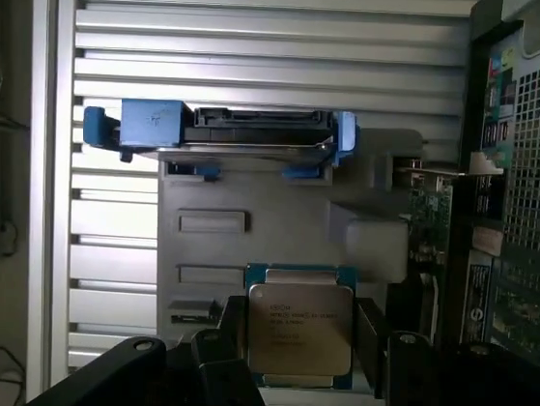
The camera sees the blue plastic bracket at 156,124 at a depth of 16.1 cm.
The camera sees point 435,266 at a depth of 24.5 cm.
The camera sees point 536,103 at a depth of 23.4 cm.
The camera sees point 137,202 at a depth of 32.6 cm.
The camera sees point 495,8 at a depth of 26.2 cm.
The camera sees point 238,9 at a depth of 31.3 cm.
